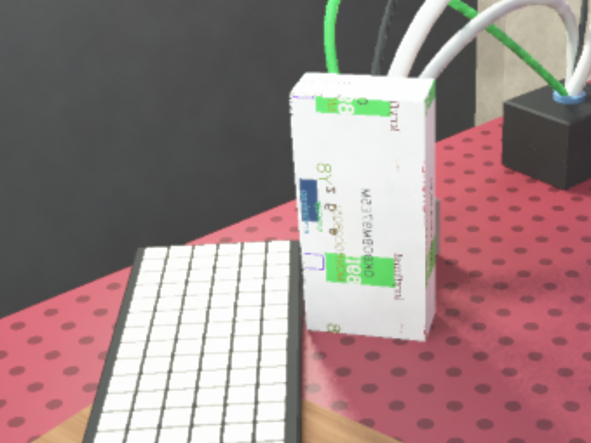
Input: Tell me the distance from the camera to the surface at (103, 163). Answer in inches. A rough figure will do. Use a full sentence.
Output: The range from the camera to the surface at (103, 163) is 42 in.
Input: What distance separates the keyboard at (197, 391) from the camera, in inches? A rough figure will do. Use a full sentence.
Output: The depth of the keyboard at (197, 391) is 27 in.
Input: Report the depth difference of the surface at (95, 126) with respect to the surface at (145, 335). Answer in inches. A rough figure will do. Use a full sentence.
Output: Taking the surface at (145, 335) as the reference, the surface at (95, 126) is farther away by 12 in.
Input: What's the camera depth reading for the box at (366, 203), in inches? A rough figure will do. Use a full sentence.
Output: The box at (366, 203) sits 27 in from the camera.
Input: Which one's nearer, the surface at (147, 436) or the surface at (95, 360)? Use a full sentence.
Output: Of the surface at (147, 436) and the surface at (95, 360), the lower depth value goes to the surface at (147, 436).
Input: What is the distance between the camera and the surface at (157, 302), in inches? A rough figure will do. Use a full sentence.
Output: From the viewpoint of this photo, the surface at (157, 302) is 31 in away.
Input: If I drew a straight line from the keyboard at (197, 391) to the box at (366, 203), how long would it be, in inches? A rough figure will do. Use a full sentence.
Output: Measured point to point, the keyboard at (197, 391) and the box at (366, 203) are 6 in apart.
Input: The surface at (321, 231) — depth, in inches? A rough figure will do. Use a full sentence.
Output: The surface at (321, 231) sits 28 in from the camera.
